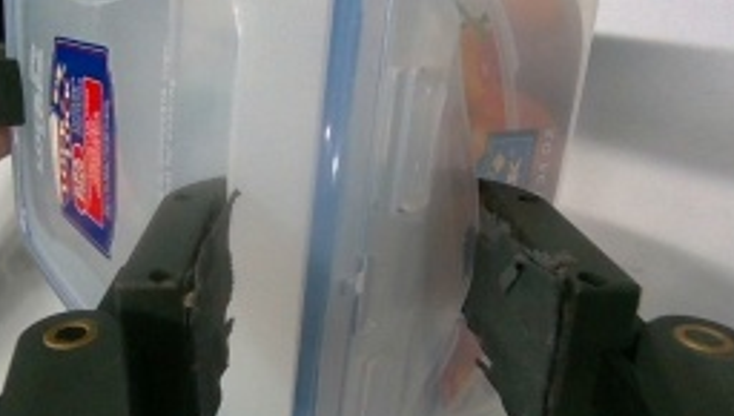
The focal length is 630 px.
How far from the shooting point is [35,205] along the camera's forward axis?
9.09 inches

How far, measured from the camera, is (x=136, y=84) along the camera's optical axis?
0.156m

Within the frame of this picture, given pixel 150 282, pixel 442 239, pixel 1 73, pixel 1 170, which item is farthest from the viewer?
pixel 1 170

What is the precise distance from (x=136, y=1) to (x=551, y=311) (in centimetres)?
12.2

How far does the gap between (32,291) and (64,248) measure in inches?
5.00

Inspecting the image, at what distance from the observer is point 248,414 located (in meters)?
0.104

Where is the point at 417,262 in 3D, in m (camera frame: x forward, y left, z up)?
(0.093, -0.007, -0.008)

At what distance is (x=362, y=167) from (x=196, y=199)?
0.091 ft

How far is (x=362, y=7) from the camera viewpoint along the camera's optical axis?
7.5 centimetres

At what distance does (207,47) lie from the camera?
0.354ft

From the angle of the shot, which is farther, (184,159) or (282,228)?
(184,159)

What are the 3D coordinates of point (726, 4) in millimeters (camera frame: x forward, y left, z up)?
(177, -94, 54)

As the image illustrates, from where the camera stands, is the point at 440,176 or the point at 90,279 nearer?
the point at 440,176

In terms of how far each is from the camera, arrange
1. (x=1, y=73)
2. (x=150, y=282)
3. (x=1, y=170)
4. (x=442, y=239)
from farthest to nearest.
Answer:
(x=1, y=170) > (x=1, y=73) > (x=442, y=239) > (x=150, y=282)

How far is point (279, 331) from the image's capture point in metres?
0.092

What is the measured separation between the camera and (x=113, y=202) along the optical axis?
0.176m

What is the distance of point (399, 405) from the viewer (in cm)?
10.2

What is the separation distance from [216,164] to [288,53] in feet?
0.108

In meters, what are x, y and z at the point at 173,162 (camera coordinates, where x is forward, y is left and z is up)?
(0.137, 0.044, 0.010)

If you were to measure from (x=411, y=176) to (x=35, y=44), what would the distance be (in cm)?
18.0

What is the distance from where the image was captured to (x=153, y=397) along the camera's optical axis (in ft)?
0.238

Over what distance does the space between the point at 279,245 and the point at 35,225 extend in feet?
0.611
